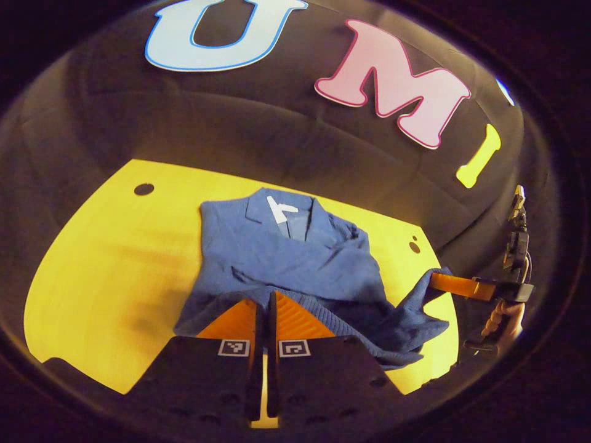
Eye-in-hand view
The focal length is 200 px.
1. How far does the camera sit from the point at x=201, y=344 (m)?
Approximately 0.062 m.
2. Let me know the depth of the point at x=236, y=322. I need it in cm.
Approximately 9.3 cm.
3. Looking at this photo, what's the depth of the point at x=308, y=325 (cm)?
Approximately 9.5 cm.
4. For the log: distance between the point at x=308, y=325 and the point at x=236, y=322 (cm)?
Approximately 4.0 cm.
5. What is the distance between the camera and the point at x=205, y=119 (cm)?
Approximately 36.0 cm.
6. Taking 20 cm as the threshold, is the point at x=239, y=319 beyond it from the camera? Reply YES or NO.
NO.
